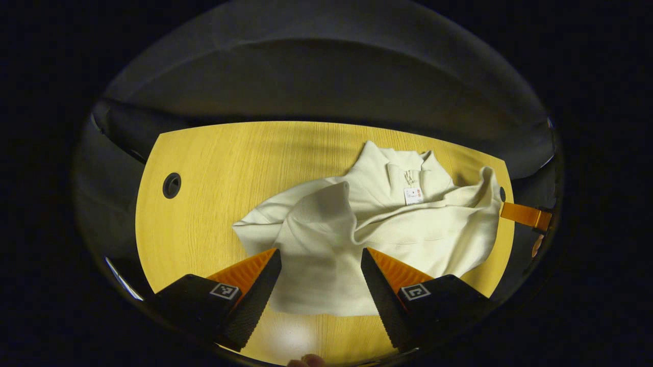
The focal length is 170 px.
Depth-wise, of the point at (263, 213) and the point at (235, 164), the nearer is the point at (263, 213).
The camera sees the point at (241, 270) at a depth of 3.9 inches.
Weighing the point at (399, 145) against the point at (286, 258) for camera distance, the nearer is the point at (286, 258).
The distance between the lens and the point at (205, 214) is 8.3 inches.
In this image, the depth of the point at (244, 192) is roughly 8.9 inches.
